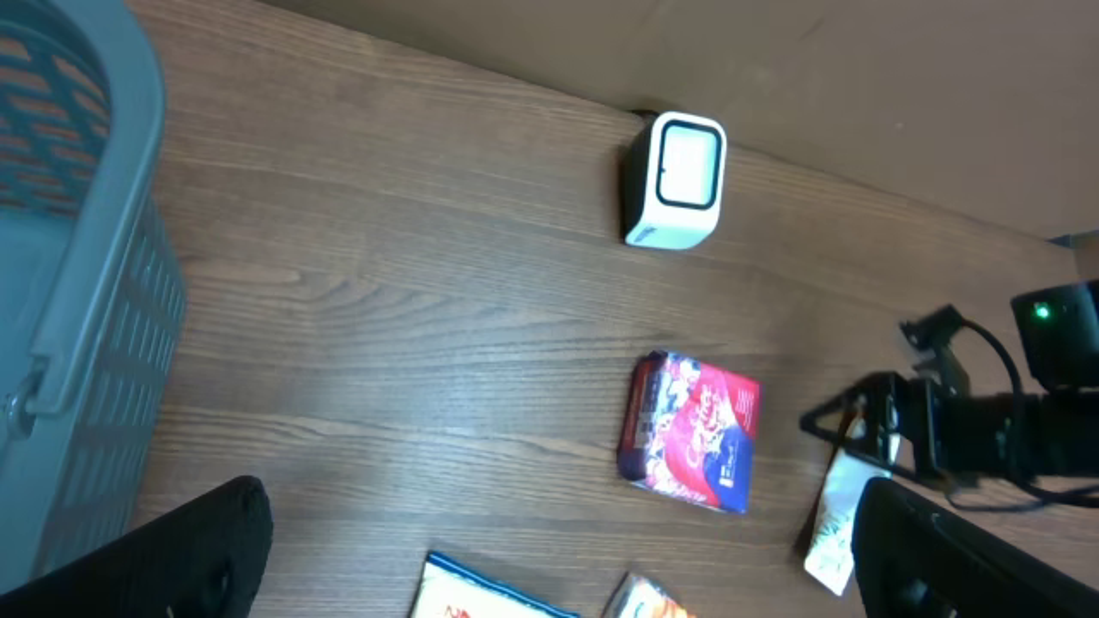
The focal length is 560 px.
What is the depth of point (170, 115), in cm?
46.6
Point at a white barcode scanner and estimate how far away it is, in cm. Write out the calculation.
Pixel: (673, 165)
Endpoints: (665, 247), (679, 112)
Apparent size = sqrt((679 - 665)^2 + (247 - 112)^2) = 136 px
Physical size: about 13.6 cm
Depth = focal length * physical size / apparent size = 560 * 13.6 / 136 = 56.0 cm
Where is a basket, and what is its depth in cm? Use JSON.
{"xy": [93, 299], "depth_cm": 20.0}
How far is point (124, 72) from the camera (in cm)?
21.8
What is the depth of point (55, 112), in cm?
29.8
